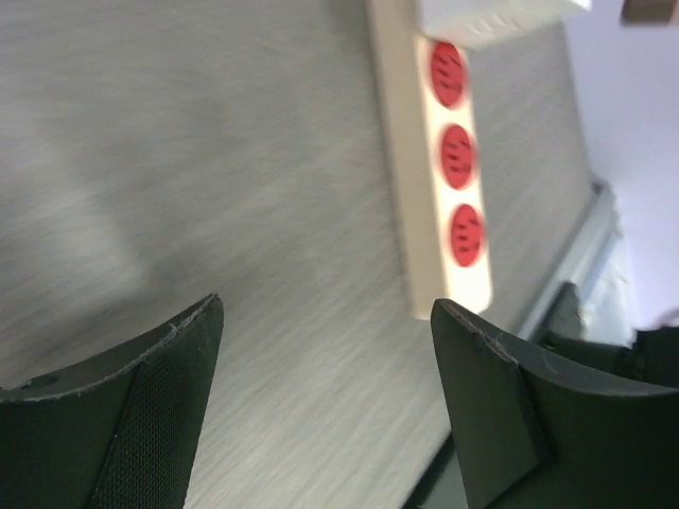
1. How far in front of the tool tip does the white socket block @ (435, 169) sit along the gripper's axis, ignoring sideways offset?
Approximately 0.094 meters.
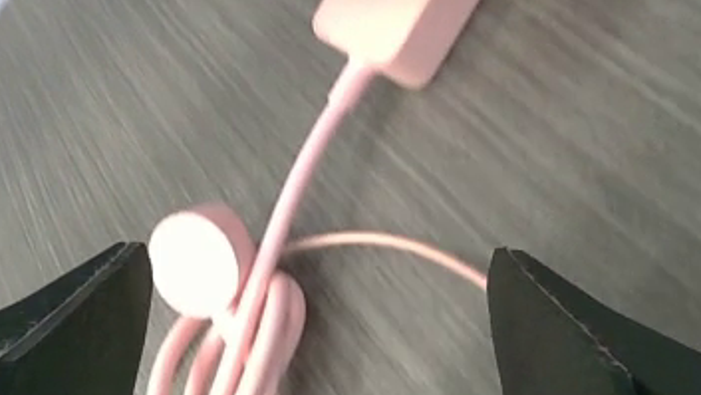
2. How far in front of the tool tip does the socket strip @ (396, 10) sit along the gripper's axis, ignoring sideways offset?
Approximately 0.125 meters.
